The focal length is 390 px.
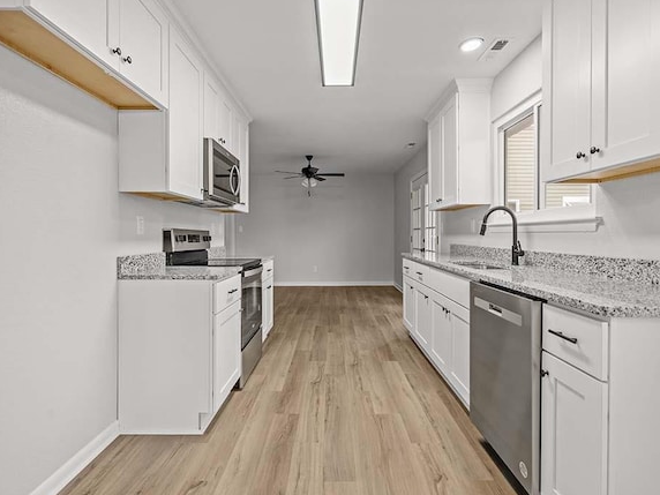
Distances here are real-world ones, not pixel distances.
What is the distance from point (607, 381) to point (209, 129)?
2.98 metres

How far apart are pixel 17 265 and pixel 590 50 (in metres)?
2.51

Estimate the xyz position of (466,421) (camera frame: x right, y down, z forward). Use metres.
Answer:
(0.80, 1.02, 2.28)

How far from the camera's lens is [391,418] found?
7.67 feet

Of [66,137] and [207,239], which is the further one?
[207,239]

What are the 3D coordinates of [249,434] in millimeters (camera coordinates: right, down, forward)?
(-442, 1032, 2170)

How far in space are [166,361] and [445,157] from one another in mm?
3058

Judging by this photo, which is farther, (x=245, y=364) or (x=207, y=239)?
(x=207, y=239)

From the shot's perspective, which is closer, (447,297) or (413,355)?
(447,297)

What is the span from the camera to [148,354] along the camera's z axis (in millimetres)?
2188

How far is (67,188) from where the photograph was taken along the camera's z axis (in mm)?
1772

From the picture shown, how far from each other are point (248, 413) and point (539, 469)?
63.6 inches

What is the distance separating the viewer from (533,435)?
1.49 meters

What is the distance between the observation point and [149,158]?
2.23 metres

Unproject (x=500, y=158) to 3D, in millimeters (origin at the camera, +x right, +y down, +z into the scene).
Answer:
(1511, -789, 3430)

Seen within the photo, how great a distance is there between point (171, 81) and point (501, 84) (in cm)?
260

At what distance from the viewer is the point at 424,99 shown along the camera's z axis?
155 inches

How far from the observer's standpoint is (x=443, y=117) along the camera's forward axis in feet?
12.9

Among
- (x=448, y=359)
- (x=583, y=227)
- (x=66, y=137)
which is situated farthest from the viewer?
(x=448, y=359)

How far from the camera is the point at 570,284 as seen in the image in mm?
1669

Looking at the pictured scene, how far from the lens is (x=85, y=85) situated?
6.17ft

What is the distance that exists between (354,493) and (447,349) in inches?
52.8

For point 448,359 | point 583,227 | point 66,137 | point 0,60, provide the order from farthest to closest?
point 448,359 > point 583,227 > point 66,137 > point 0,60
